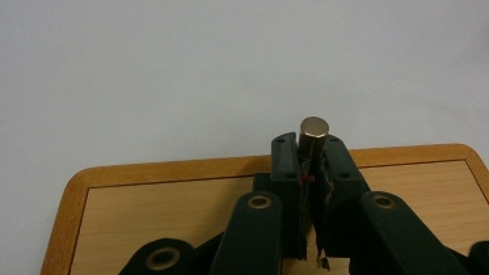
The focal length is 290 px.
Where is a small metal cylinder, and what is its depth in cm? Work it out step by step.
Position in the image: (313, 132)
Edge pixels: (305, 156), (317, 118)
Span in pixels = √((317 − 305)² + (156 − 118)²) = 40 px
True span ≈ 1.2 cm
Depth = focal length × true span / span in pixels = 290 × 1.2 / 40 = 8.7 cm
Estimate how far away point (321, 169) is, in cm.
8.1
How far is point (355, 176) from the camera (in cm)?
7.5
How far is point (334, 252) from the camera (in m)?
0.079
